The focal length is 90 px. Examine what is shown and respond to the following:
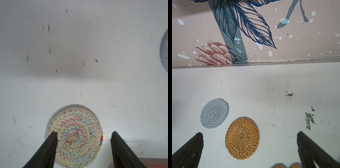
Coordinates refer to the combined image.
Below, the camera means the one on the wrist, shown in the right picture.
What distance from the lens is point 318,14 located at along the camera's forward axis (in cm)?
31.5

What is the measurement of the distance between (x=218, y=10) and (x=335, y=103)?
0.486 m

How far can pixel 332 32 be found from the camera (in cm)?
35.5

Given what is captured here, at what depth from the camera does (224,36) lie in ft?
1.299

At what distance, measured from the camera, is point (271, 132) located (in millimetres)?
291

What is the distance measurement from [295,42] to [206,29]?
0.374 meters

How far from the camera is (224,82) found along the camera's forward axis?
16.53 inches

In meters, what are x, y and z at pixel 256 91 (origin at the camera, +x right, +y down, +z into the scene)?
(0.002, 0.026, 0.374)

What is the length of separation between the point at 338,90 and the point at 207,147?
46.5 cm

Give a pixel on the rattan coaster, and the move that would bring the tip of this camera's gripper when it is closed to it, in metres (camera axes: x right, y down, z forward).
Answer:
[242, 138], offset (-0.037, 0.107, 0.195)

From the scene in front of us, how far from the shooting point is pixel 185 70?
51.0cm

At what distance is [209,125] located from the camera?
32.3 cm

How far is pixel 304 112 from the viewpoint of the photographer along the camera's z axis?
0.309m

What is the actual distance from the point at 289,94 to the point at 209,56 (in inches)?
17.04

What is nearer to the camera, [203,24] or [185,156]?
[185,156]

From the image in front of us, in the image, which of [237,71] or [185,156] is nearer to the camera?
[185,156]

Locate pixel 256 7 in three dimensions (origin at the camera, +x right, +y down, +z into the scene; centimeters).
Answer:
(0.1, -23.8, 31.2)

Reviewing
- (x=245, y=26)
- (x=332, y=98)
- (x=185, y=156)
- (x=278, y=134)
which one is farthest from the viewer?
(x=245, y=26)
